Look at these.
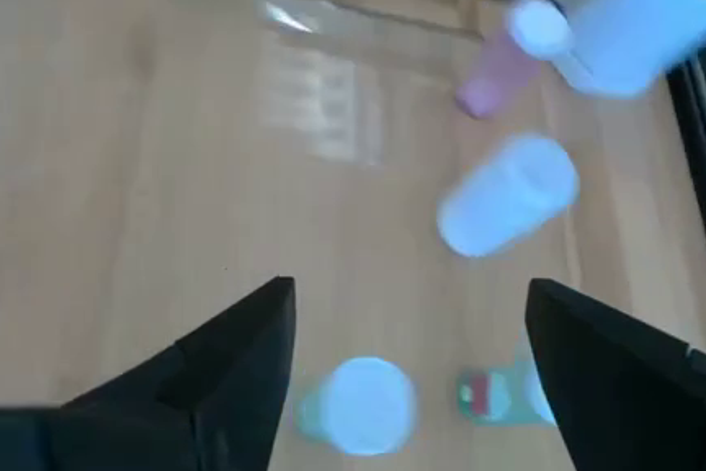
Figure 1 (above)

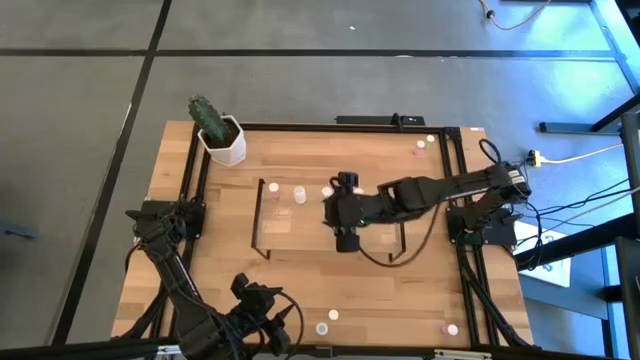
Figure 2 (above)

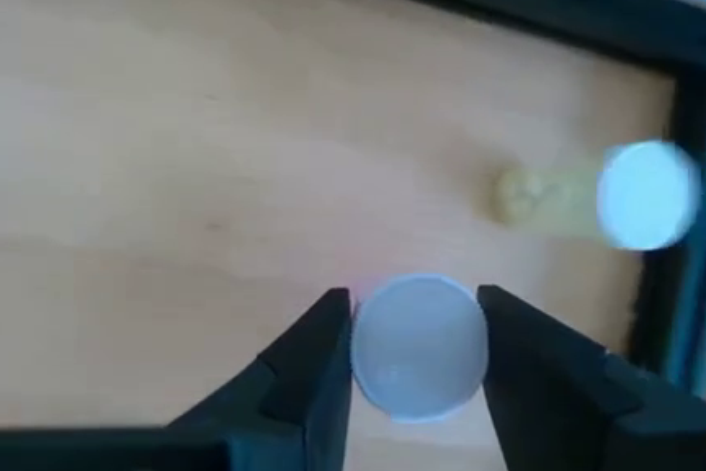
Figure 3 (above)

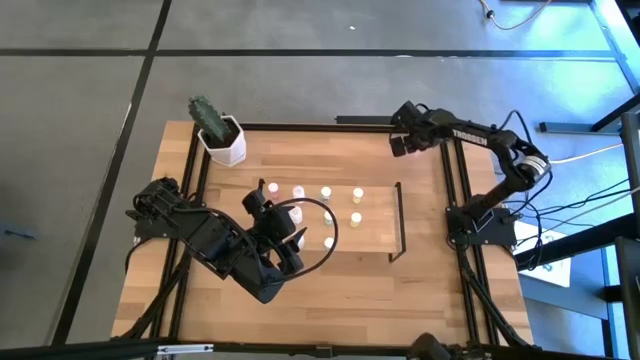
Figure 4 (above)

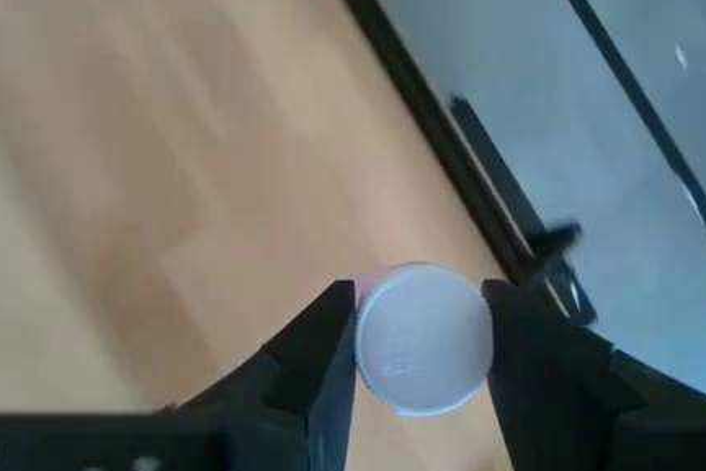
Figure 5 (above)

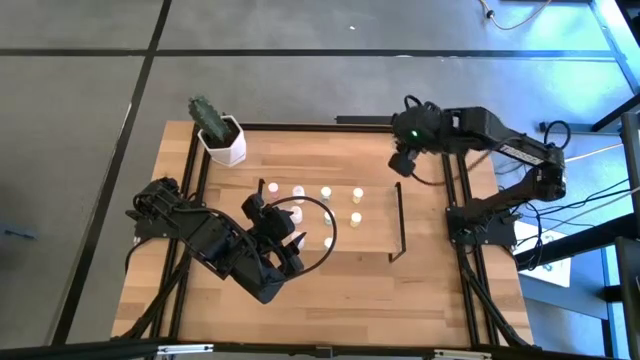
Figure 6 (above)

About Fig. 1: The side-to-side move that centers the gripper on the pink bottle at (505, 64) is 5.6 cm right.
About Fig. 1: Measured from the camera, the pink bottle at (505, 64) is 23.9 cm away.
